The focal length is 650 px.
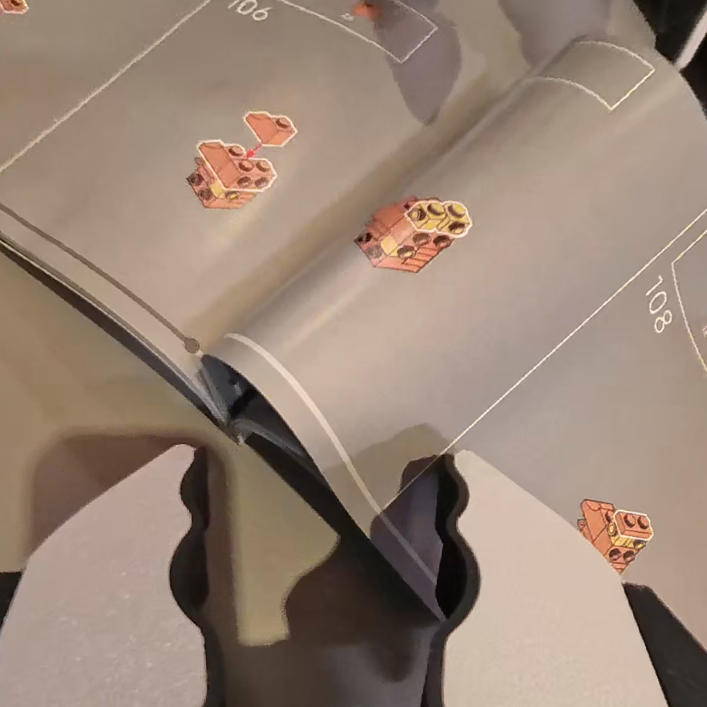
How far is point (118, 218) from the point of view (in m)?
0.187

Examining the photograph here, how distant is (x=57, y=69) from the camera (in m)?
0.207

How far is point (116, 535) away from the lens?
0.309 ft

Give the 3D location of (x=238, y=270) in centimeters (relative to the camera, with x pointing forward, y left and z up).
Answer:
(18.1, 3.1, 2.0)

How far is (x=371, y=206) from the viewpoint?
0.654 ft

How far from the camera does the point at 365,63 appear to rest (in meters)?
0.226

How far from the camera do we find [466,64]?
23.3cm

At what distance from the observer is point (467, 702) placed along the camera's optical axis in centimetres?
6.8

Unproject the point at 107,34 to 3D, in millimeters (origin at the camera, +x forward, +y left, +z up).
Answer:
(216, 74, 91)

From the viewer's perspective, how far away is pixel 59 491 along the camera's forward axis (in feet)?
0.504

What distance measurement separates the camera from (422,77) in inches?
8.97
